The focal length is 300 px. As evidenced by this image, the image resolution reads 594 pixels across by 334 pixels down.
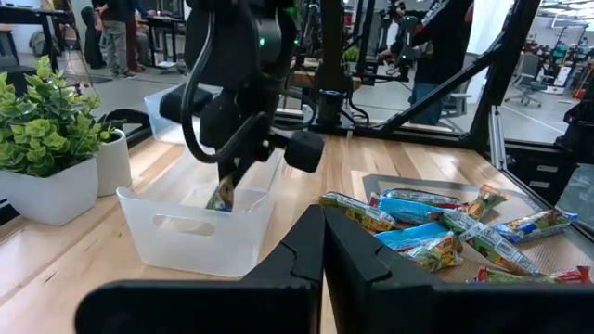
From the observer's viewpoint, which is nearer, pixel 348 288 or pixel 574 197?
pixel 348 288

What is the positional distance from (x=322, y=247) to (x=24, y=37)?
15.961ft

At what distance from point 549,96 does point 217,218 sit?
4557mm

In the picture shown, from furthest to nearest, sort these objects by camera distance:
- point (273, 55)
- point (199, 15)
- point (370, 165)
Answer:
point (370, 165) > point (273, 55) > point (199, 15)

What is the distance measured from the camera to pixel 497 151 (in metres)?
0.658

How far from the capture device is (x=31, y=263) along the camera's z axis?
0.293 metres

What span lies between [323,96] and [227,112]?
1.555 ft

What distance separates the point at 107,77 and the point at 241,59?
484.1cm

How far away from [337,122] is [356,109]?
0.081 meters

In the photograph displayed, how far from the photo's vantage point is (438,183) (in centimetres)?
54.6

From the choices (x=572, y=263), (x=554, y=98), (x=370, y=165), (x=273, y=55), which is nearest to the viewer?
(x=273, y=55)

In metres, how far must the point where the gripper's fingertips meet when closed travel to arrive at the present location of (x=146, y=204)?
0.209

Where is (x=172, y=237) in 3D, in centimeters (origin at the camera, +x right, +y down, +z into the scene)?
(-11.9, 6.4, 28.0)

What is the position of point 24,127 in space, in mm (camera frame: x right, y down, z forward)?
(-269, -41, 291)

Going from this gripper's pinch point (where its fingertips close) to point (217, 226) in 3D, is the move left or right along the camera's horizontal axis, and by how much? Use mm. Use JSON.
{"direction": "left", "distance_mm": 83}

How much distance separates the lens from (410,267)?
0.063 meters

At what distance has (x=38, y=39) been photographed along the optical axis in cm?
351.5

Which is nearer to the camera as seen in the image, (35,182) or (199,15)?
(199,15)

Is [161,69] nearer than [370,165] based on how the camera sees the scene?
No

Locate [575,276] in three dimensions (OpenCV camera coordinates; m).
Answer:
(0.284, 0.110, 0.306)

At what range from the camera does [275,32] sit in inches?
10.23

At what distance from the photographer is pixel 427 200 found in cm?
41.0

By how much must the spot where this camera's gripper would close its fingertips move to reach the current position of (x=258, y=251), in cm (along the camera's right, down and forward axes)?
(-5.2, 6.5, 19.9)

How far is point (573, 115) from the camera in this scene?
29.01 inches

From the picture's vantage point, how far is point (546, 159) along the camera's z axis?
73.6cm

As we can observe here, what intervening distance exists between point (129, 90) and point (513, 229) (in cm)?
418.6

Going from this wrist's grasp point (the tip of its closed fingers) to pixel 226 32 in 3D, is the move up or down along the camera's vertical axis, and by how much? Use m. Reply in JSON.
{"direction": "up", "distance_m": 0.121}
